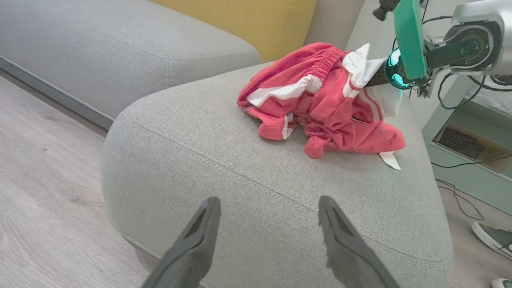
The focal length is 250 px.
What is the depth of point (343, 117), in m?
0.336
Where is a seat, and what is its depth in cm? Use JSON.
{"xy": [256, 202], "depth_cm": 31.9}
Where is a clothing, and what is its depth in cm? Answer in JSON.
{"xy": [325, 108], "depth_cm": 32.8}
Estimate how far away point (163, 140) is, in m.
0.354
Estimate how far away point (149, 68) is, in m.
0.613
